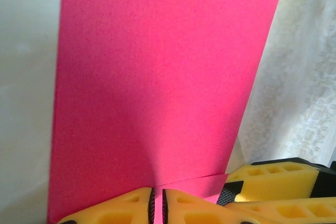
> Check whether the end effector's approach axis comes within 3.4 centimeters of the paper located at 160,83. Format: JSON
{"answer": false}
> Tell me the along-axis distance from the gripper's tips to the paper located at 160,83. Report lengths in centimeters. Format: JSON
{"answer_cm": 0.7}
